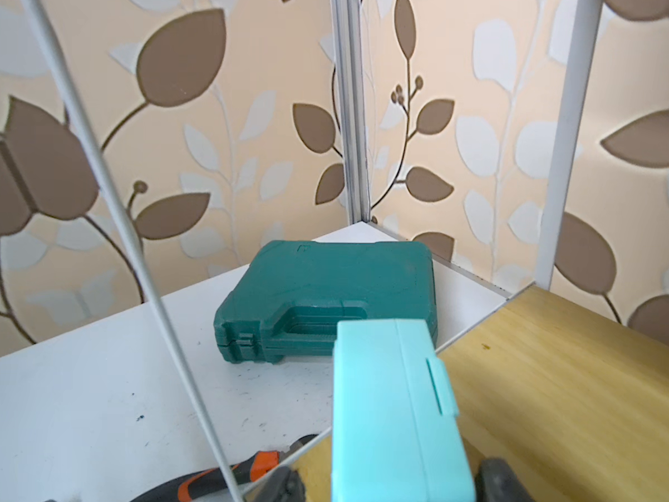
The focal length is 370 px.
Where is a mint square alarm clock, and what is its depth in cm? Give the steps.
Position in the image: (394, 457)
Edges: (331, 466), (469, 468)
Size in pixels = √((469 − 331)² + (468 − 466)²) = 138 px
True size ≈ 3.0 cm
Depth = focal length × true size ÷ size in pixels = 370 × 3.0 ÷ 138 = 8.0 cm
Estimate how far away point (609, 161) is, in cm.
39.4
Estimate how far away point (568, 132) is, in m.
0.210
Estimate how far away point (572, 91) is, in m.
0.202
